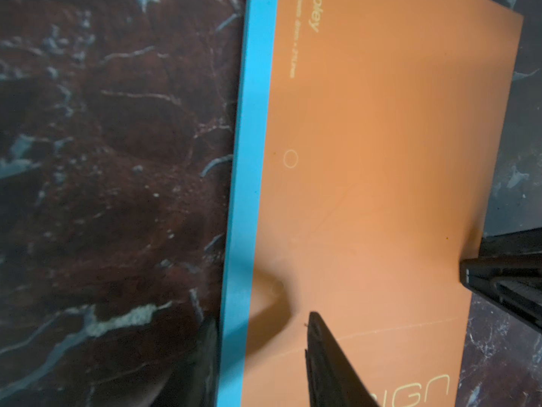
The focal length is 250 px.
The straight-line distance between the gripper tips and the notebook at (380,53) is 4.6 in.
